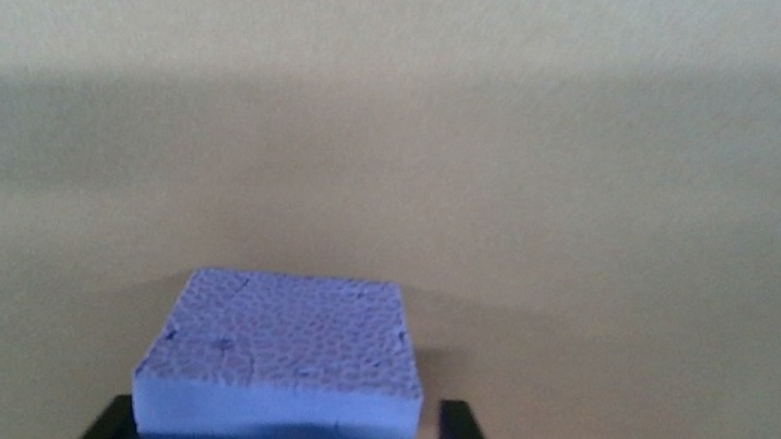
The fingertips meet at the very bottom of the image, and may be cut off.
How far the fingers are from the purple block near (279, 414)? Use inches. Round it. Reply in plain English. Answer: Straight-line range from the fingertips to the purple block near (279, 414): 2 in.
